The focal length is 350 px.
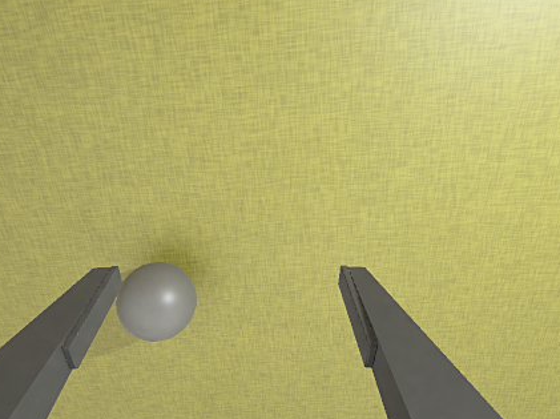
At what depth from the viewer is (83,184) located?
0.28m

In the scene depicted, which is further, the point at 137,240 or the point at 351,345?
the point at 351,345

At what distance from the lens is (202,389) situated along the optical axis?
37.4cm

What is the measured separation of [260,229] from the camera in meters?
0.31

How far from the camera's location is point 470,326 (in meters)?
0.35

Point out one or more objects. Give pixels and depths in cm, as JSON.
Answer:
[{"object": "ball", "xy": [156, 301], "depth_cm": 25.9}]

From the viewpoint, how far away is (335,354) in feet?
1.19

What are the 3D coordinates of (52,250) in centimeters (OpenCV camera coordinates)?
(-21.1, 3.8, 30.6)

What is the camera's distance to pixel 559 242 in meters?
0.32

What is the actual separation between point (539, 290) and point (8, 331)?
528 mm

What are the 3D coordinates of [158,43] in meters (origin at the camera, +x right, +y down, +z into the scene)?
(-0.088, -0.120, 0.250)

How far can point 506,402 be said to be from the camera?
0.39 m

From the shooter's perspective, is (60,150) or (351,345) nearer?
(60,150)

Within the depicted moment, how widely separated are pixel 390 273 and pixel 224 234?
0.521 ft

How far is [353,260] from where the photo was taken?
321 millimetres

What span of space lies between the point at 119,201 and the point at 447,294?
1.035 feet

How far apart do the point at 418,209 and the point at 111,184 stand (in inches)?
10.37
